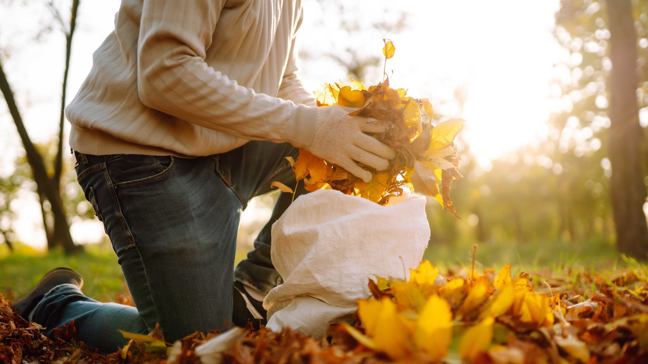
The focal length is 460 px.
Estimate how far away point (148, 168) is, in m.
0.982
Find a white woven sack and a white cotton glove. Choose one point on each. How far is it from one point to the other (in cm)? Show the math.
White woven sack: pixel (338, 256), depth ≈ 86.6 cm
White cotton glove: pixel (344, 140), depth ≈ 92.1 cm
Difference across the image ≈ 22.4 cm
Depth difference = 92.1 - 86.6 = 5.5 cm
Straight-line distance = √(difference across the image² + depth difference²) = √(22.4² + 5.5²) = 23.1 cm
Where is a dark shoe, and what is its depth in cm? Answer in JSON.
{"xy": [45, 288], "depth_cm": 124.4}
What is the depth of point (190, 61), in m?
0.892
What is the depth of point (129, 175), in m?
0.975
